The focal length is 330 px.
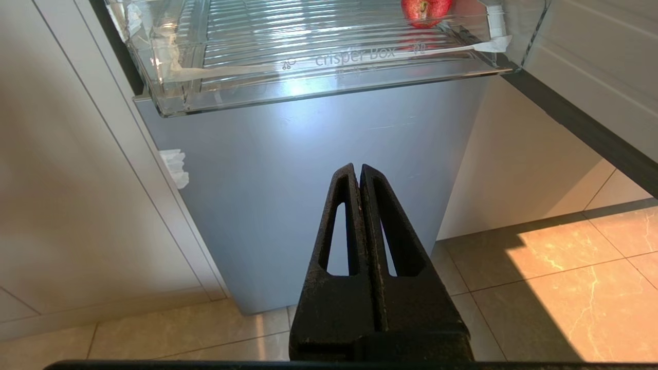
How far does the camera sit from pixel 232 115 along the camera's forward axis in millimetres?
561

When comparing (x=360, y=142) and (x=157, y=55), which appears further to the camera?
(x=360, y=142)

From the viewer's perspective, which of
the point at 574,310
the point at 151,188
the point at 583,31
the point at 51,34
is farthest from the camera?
the point at 574,310

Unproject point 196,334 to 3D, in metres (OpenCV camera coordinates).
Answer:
(-0.406, 0.472, 1.032)

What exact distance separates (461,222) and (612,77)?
0.774 meters

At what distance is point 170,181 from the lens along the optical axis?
0.739 meters

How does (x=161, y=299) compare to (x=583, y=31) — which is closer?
(x=583, y=31)

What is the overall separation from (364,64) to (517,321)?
0.981 meters

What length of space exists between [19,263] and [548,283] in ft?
4.962

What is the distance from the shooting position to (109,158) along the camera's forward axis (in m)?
0.671

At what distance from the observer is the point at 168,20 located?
433 mm

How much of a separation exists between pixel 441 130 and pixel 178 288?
2.894 feet

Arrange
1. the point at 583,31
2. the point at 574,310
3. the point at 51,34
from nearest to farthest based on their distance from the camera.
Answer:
1. the point at 583,31
2. the point at 51,34
3. the point at 574,310

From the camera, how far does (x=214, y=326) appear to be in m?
1.047

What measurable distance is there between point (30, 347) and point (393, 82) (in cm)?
130.8

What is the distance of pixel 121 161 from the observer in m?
0.681

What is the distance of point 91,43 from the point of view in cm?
52.6

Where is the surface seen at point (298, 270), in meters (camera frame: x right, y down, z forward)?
(-0.080, 0.241, 0.923)

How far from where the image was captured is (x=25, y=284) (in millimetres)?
882

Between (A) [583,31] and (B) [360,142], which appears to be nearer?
(A) [583,31]

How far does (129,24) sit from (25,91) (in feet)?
1.276

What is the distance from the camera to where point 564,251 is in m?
1.168

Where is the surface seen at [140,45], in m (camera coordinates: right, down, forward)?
(-0.206, -0.150, 0.369)
